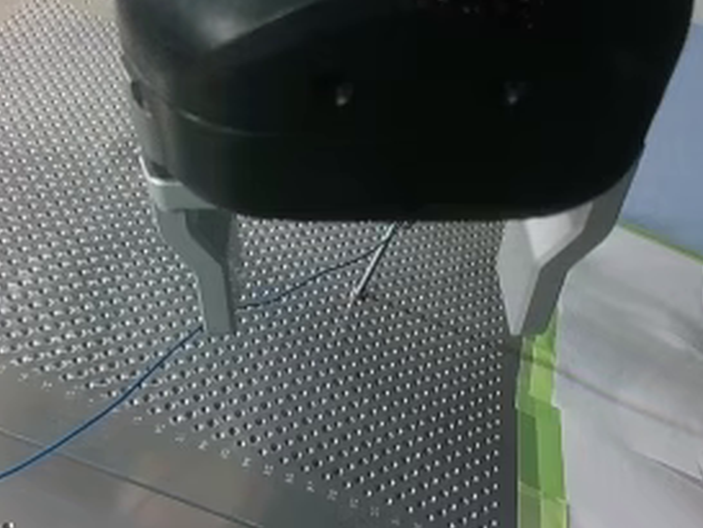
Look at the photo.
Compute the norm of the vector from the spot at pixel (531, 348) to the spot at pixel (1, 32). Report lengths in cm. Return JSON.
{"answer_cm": 75.8}
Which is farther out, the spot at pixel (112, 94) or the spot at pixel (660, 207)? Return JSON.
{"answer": "spot at pixel (660, 207)"}
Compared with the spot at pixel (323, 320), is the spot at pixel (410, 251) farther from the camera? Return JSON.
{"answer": true}
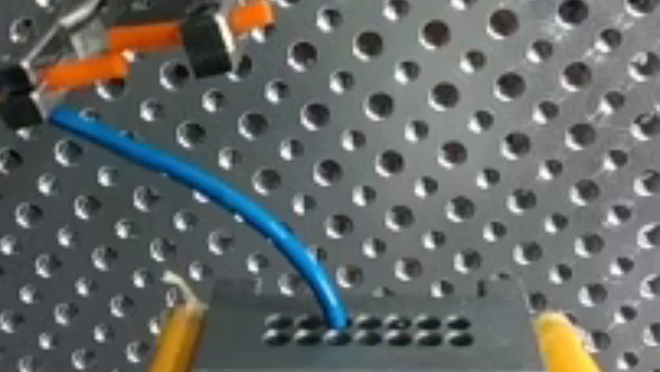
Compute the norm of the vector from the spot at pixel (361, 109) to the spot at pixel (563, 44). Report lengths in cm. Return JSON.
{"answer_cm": 6.4}
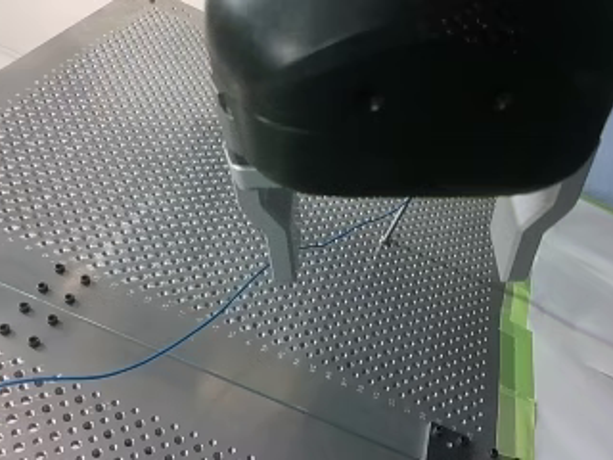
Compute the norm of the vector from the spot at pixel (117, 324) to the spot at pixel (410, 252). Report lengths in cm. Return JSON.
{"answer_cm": 42.3}
